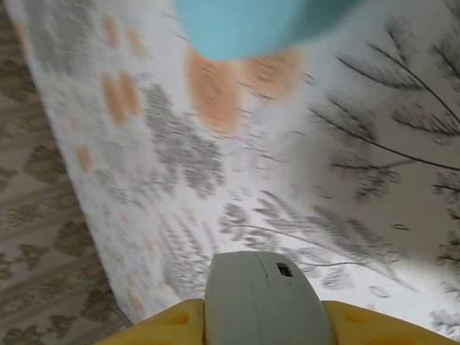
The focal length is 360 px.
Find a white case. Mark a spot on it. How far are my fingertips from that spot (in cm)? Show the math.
Where the fingertips would meet: pixel (268, 319), depth ≈ 9.3 cm
White case: pixel (263, 322), depth ≈ 7.1 cm
Forward = object depth − fingertip depth = 7.1 − 9.3 = -2.2 cm
Right of the fingertips ≈ -0.1 cm
Down from the fingertips ≈ -0.8 cm
Total distance = √(forward² + right² + down²) = √((-2.2)² + (-0.1)² + (-0.8)²) = 2.3 cm
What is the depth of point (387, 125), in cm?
9.4
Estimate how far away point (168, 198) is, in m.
0.242
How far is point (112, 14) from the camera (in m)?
0.214
